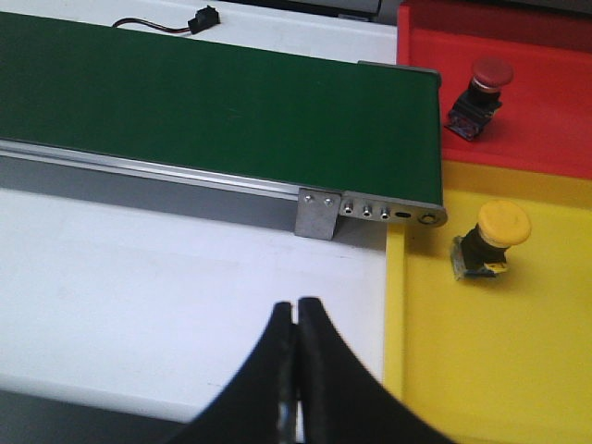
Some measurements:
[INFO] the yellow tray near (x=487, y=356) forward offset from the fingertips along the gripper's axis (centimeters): 19
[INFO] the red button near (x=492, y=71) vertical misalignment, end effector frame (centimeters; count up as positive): 4
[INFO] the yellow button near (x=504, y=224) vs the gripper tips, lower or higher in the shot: higher
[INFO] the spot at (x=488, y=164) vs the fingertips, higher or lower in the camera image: higher
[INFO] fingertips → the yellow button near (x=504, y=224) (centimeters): 26
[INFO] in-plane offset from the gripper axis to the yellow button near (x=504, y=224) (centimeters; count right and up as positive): [15, -5]
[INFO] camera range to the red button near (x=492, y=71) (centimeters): 42
